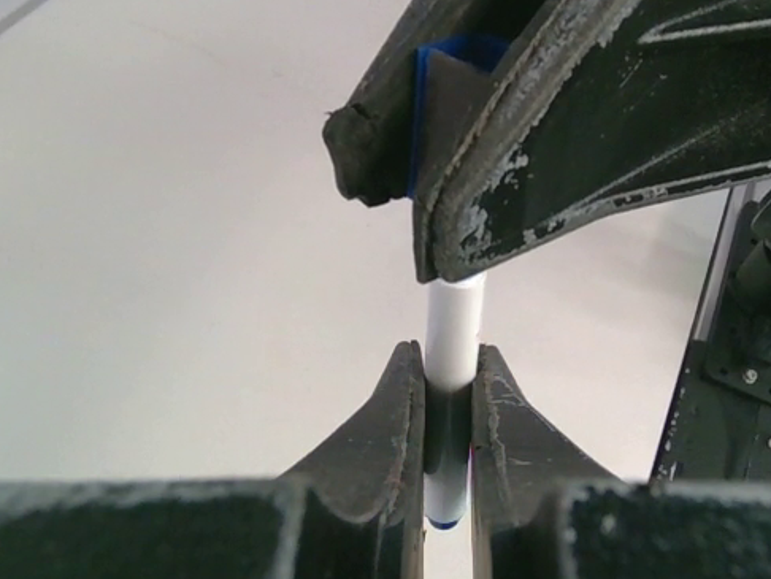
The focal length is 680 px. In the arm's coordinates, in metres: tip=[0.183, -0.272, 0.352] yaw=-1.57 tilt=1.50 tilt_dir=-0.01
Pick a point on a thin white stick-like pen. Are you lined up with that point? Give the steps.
Thin white stick-like pen: pixel (452, 386)
Where the gripper would land, going straight down: (451, 355)
Gap right in the image ~ -0.002 m
Gap up in the image ~ -0.020 m
Image right, in the arm's axes = (cos(yaw), sin(yaw)) = (cos(-1.57), sin(-1.57)) = (0.001, -1.000)
Image up, in the arm's axes = (-sin(yaw), cos(yaw)) = (1.000, 0.001)
Move = gap right * image right + gap up * image up = -0.002 * (0.001, -1.000) + (-0.020) * (1.000, 0.001) = (-0.020, 0.002) m
Goal = tip + move = (0.183, -0.272) + (-0.020, 0.002) = (0.163, -0.270) m
Length of the move = sqrt((-0.020)**2 + 0.002**2) = 0.02010 m
Lined up (within 0.02 m)? 0.02010 >= 0.02, so no
